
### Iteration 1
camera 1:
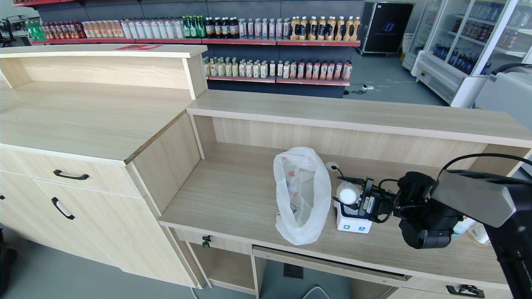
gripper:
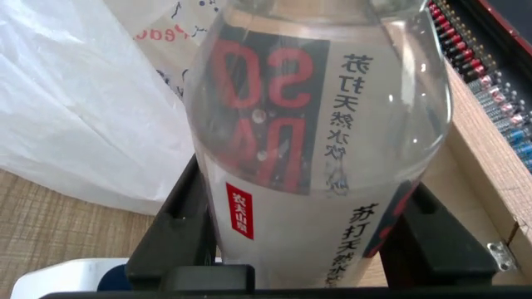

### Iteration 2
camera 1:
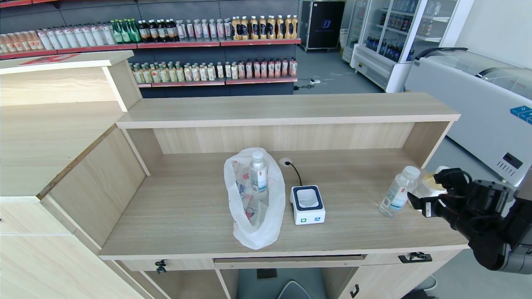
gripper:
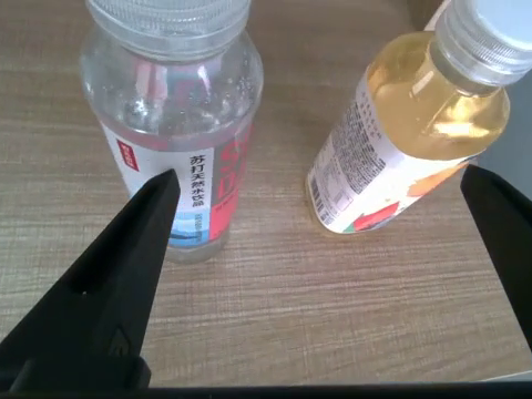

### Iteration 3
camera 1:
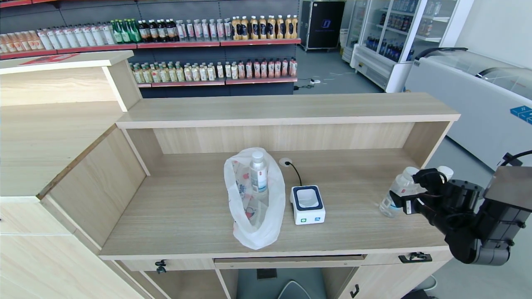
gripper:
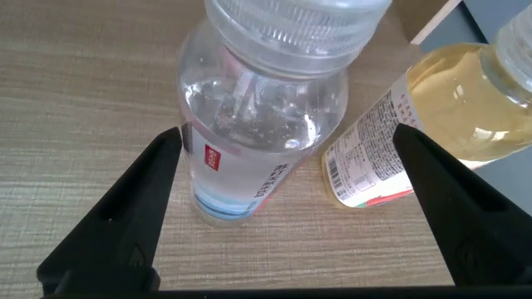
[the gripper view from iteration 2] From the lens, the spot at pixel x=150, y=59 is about 3.4 inches away.
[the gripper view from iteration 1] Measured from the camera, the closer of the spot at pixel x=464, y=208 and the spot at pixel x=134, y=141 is the spot at pixel x=134, y=141.
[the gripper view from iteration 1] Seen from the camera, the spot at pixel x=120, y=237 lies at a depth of 7.5 inches.
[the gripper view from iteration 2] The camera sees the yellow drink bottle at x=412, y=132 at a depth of 6.2 inches.
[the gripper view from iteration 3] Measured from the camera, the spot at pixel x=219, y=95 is 2.8 inches away.
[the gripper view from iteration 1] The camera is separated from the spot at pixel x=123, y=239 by 7.5 inches.
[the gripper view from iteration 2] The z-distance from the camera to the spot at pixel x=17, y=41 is 11.4 inches.
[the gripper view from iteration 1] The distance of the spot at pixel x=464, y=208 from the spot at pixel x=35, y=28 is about 13.2 inches.
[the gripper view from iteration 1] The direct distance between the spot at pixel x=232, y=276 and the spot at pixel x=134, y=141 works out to 4.1 inches.
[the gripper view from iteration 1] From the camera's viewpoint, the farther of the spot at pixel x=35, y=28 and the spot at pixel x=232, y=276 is the spot at pixel x=35, y=28.
